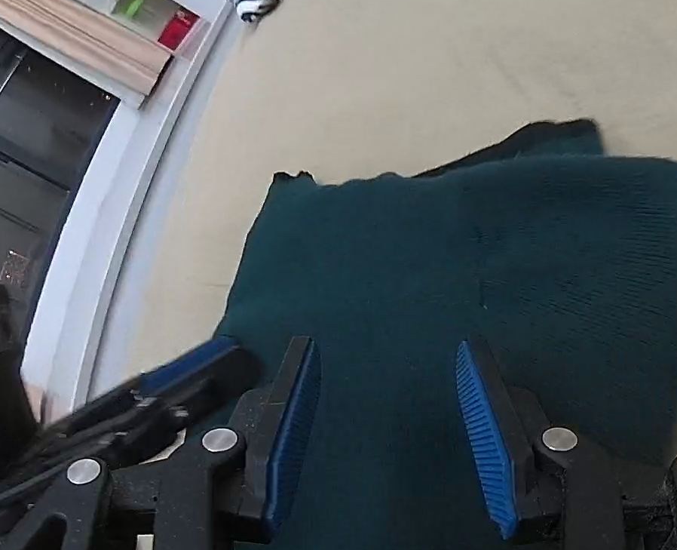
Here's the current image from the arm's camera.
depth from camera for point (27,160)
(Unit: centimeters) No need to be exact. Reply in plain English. It's 223 cm away.
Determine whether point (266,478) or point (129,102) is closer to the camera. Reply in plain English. It's point (266,478).
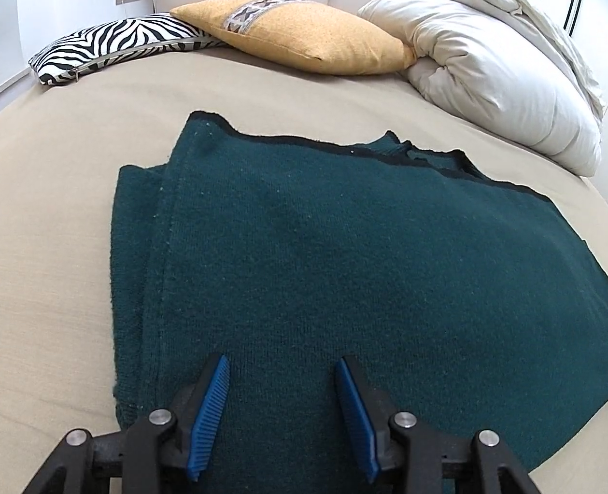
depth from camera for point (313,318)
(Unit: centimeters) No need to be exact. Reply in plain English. It's 12 cm away.
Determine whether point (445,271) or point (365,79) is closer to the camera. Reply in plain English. It's point (445,271).
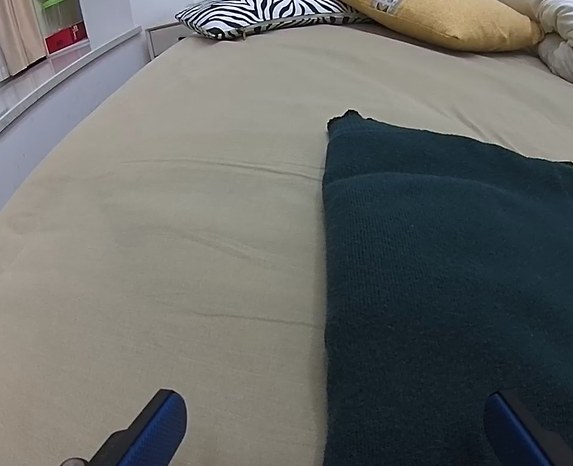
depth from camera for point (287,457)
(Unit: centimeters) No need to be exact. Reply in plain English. It's 13 cm away.
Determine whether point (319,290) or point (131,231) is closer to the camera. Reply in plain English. It's point (319,290).
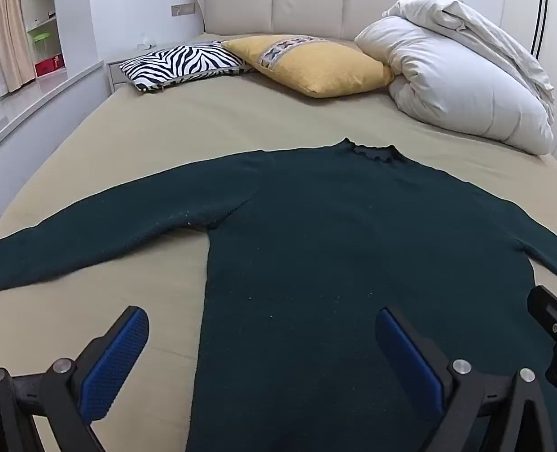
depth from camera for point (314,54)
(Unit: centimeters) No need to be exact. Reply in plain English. It's 61 cm away.
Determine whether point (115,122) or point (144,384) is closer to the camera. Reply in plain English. It's point (144,384).
